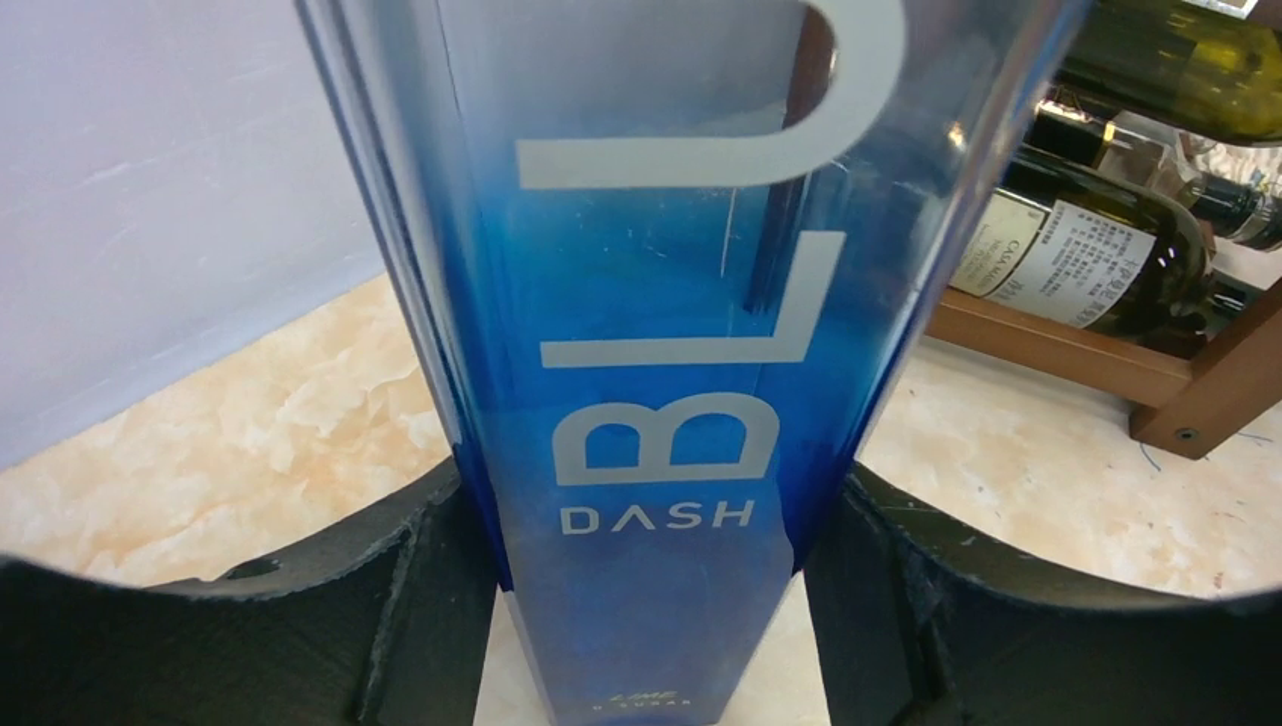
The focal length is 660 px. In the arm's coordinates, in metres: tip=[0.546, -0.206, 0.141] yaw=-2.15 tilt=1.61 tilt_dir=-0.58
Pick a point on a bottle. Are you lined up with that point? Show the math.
Bottle: pixel (1172, 61)
Going straight down, the gripper lands at: (653, 636)
Gap right in the picture ≈ 0.184 m
Gap up in the picture ≈ 0.145 m
Picture right, in the arm's axes = (cos(yaw), sin(yaw)) = (cos(-2.15), sin(-2.15)) = (-0.547, -0.837)
Picture up, in the arm's axes = (-sin(yaw), cos(yaw)) = (0.837, -0.547)
Move = gap right · picture right + gap up · picture up = 0.184 · (-0.547, -0.837) + 0.145 · (0.837, -0.547) = (0.021, -0.233) m
Target = tip + move = (0.546, -0.206) + (0.021, -0.233) = (0.567, -0.439) m
Length of the move = √(0.021² + (-0.233)²) = 0.234 m
Lined up (within 0.02 m)? 0.234 ≥ 0.02, so no
